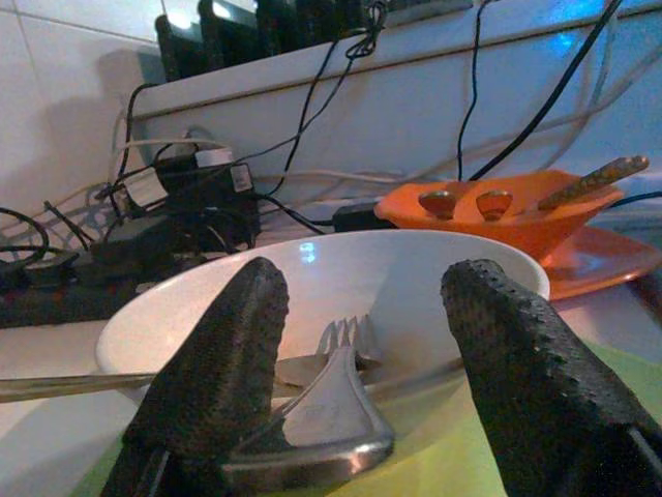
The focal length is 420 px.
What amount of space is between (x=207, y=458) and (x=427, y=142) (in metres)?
0.479

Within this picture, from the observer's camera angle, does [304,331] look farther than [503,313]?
Yes

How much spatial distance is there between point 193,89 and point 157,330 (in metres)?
0.520

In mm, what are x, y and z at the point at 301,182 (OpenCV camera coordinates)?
(-43, -89, 578)

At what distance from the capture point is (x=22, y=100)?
525 millimetres

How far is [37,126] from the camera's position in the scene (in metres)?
0.541

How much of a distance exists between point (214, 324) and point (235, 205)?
486mm

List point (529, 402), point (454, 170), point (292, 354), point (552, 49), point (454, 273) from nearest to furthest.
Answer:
point (529, 402), point (454, 273), point (292, 354), point (552, 49), point (454, 170)

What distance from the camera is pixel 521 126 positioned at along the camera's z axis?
446 mm

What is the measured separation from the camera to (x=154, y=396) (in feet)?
0.202

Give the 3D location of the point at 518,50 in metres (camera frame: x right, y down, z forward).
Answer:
(0.192, -0.203, 0.429)

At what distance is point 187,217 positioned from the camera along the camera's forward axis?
518mm

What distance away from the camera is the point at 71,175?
1.907 feet

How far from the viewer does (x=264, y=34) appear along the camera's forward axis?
0.596m

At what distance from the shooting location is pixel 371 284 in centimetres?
22.9

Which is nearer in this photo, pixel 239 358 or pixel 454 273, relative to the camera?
pixel 239 358

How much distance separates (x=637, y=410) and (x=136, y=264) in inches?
14.40

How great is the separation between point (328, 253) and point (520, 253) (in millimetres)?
108

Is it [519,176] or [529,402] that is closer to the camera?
[529,402]

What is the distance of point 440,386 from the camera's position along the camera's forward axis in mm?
98

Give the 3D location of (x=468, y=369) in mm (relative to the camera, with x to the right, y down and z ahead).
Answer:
(29, 26, 90)

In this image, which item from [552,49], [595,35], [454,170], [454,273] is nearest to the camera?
[454,273]

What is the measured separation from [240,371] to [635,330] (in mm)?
243
